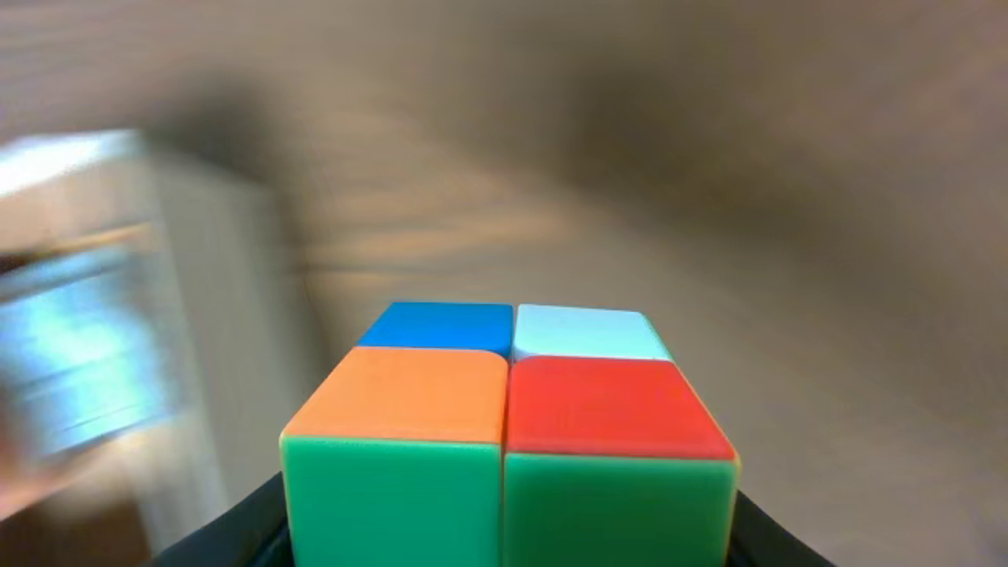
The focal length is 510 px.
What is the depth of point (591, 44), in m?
0.268
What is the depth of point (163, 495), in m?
0.280
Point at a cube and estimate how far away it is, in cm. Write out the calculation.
Position in the image: (621, 462)
Edges: (506, 460), (738, 467)
Size in pixels = sqrt((738 - 506)^2 + (467 - 460)^2) = 232 px
Actual size ≈ 2.4 cm
Distance = focal length * actual size / size in pixels = 510 * 2.4 / 232 = 5.3 cm
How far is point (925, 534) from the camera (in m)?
0.233
